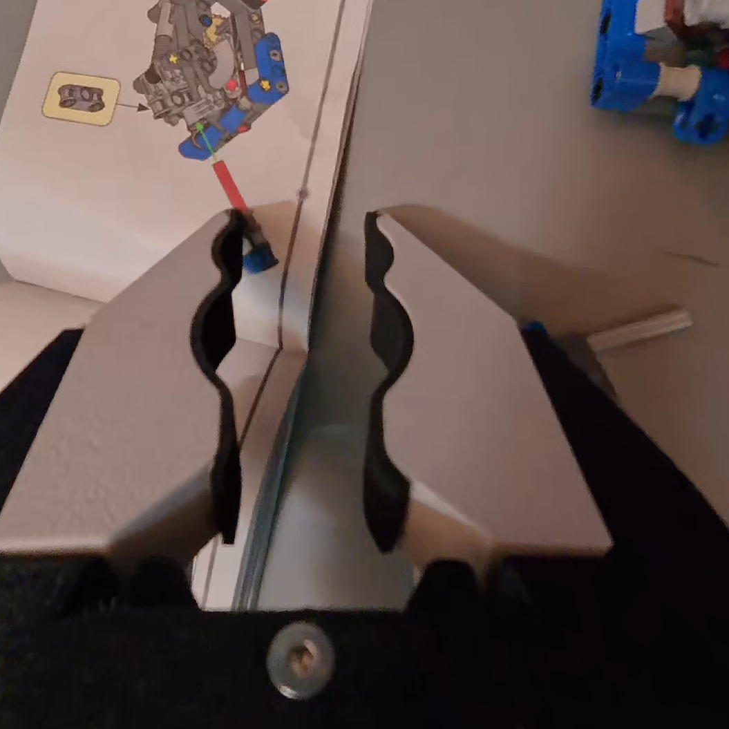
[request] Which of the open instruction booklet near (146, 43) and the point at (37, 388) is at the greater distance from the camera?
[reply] The open instruction booklet near (146, 43).
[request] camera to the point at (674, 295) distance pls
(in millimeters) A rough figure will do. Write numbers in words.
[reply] One hundred forty-six millimetres.
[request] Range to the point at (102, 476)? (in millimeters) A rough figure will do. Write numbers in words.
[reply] Seventy millimetres.
